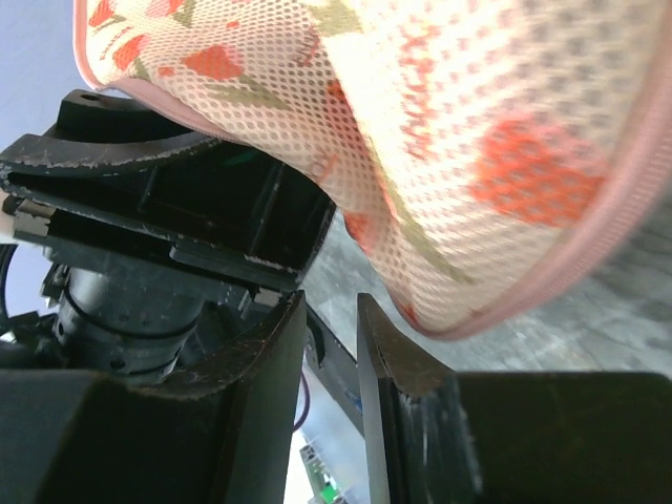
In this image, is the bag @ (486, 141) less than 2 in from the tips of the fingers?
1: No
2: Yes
1
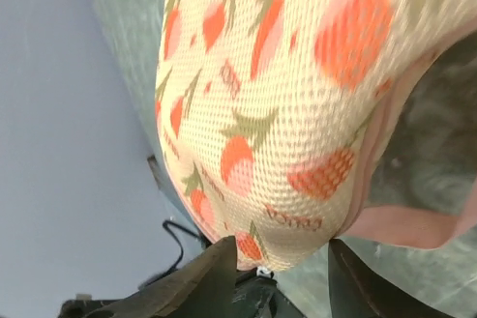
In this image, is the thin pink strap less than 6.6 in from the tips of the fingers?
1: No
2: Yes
2
